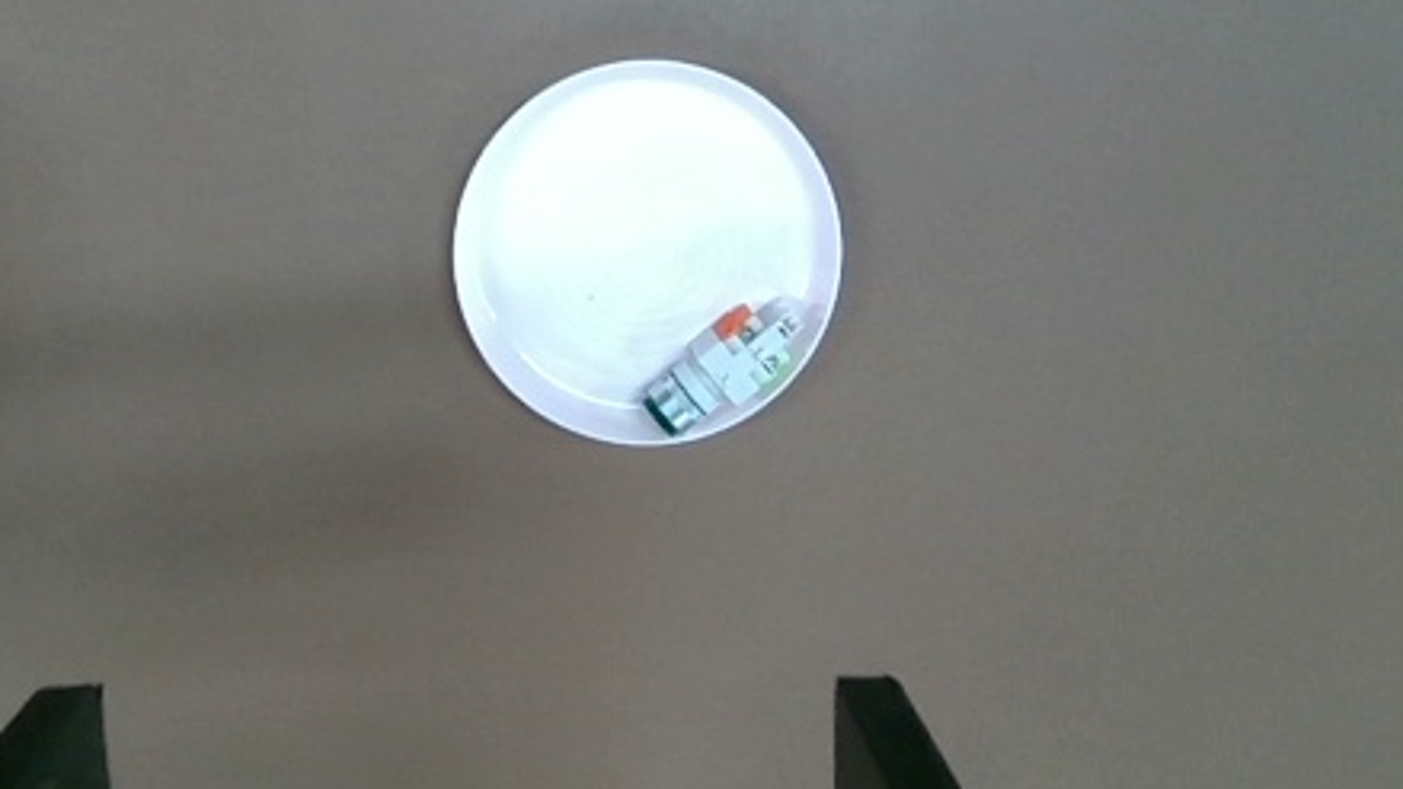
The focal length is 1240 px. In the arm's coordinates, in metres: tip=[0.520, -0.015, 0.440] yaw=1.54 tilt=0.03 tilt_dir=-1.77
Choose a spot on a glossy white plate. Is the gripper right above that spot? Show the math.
Glossy white plate: pixel (592, 250)
Where the gripper would land: (549, 276)
Gap right in the image ≈ 0.022 m
Gap up in the image ≈ 0.012 m
Image right, in the arm's axes = (cos(yaw), sin(yaw)) = (cos(1.54), sin(1.54)) = (0.031, 1.000)
Image up, in the arm's axes = (-sin(yaw), cos(yaw)) = (-1.000, 0.031)
Move = gap right · image right + gap up · image up = 0.022 · (0.031, 1.000) + 0.012 · (-1.000, 0.031) = (-0.011, 0.022) m
Target = tip + move = (0.520, -0.015) + (-0.011, 0.022) = (0.509, 0.007) m
Distance to move = √((-0.011)² + 0.022²) = 0.025 m
Lined up (within 0.02 m)? 0.025 ≥ 0.02, so no
